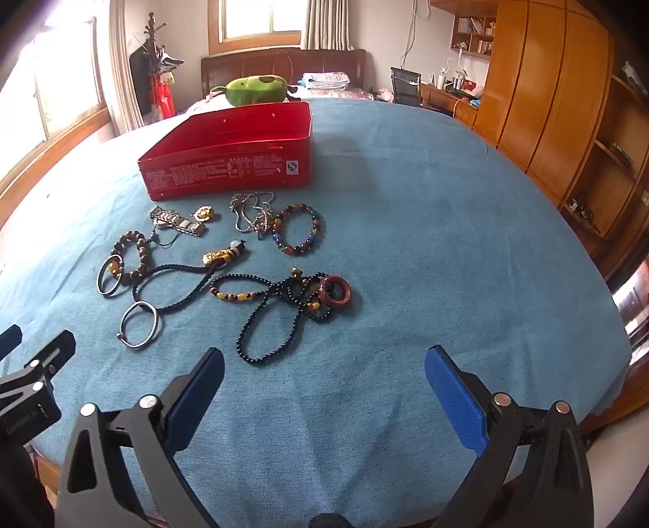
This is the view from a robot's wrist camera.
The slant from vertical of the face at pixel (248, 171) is 2°.
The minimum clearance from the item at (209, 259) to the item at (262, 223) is 2.0 centimetres.
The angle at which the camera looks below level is 50°.
